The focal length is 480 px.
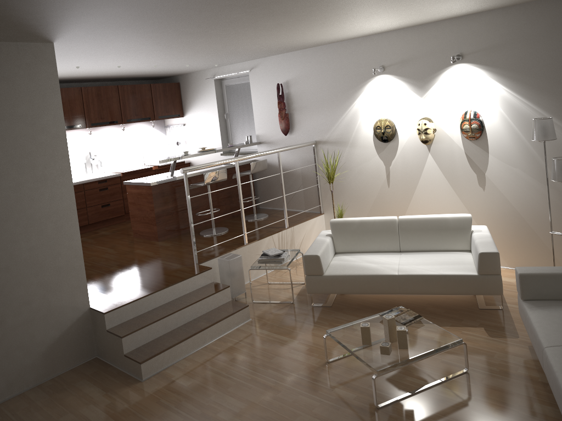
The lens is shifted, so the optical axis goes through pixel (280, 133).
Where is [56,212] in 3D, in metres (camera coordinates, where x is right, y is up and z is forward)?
(-1.92, -0.67, 4.10)

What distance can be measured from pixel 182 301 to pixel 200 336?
0.45m

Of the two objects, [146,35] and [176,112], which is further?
[176,112]

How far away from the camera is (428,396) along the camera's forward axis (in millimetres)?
3223

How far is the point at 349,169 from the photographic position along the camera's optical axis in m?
6.50

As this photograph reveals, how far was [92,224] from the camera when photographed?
292 inches

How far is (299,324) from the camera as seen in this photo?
448 cm

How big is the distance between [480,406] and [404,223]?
83.3 inches

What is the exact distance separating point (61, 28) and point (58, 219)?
1628mm

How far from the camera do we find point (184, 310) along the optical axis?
4.43 meters

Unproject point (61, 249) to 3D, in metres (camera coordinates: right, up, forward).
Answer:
(-1.88, -0.99, 4.12)

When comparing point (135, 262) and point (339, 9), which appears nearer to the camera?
point (339, 9)

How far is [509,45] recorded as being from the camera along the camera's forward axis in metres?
4.98

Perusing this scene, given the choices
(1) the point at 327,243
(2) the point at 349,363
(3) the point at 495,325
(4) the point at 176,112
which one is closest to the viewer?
(2) the point at 349,363

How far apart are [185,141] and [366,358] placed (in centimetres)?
617

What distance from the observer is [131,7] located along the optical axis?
318cm

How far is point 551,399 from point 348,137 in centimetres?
386

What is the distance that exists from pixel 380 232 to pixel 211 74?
169 inches

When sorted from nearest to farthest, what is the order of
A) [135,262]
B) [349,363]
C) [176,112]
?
[349,363], [135,262], [176,112]

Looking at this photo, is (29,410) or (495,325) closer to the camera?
(29,410)

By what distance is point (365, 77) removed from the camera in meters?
6.16

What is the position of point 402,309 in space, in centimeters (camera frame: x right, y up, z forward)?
(98, -143, 389)

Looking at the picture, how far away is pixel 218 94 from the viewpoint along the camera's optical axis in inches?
321
